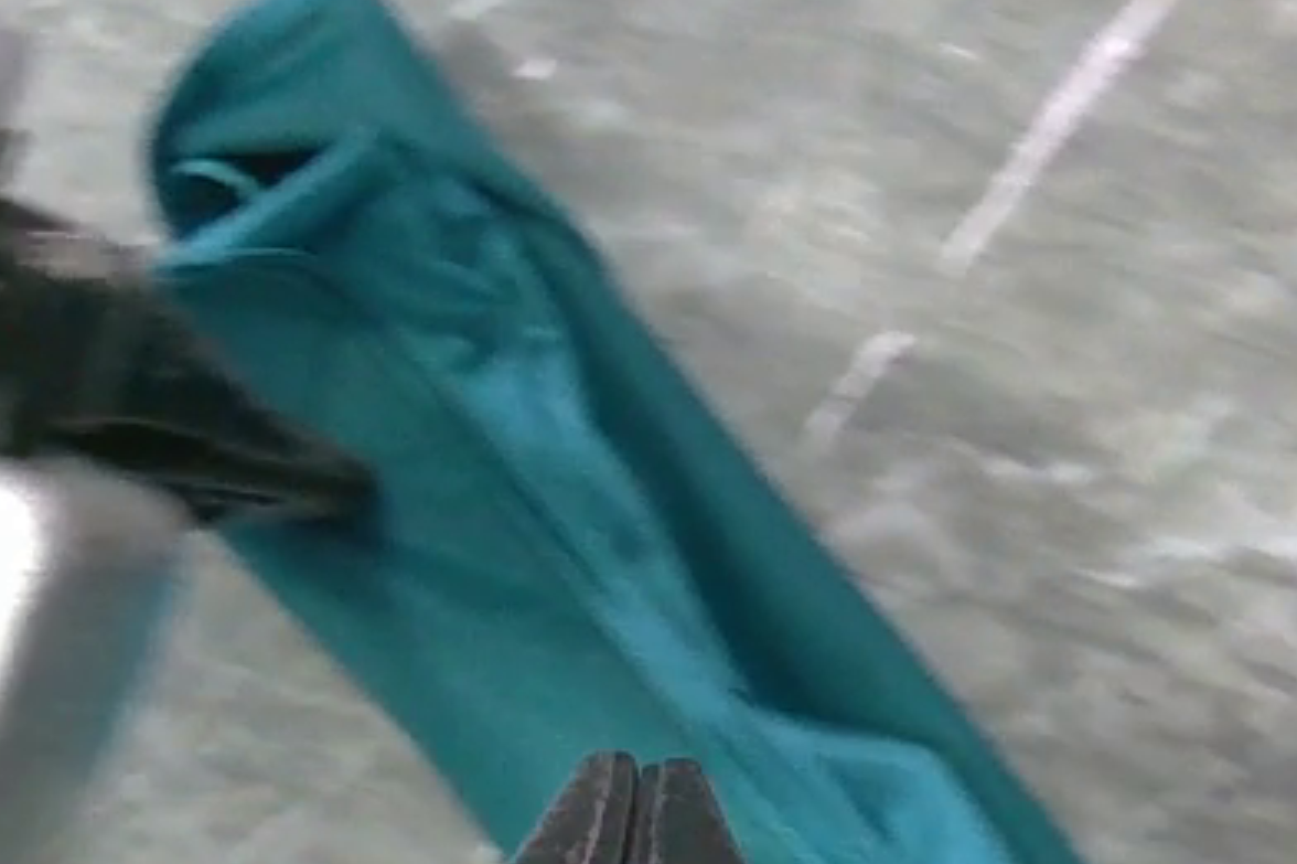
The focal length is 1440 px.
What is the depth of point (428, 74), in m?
0.273
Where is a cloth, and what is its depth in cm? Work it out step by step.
Pixel: (583, 600)
Opposite edges: (407, 731), (747, 457)
Apparent span = sqrt((747 - 407)^2 + (731 - 457)^2) = 437 px
True span ≈ 8.1 cm
Depth = focal length * true span / apparent span = 1440 * 8.1 / 437 = 26.7 cm
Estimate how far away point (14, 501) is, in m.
0.106
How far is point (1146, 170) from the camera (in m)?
0.256
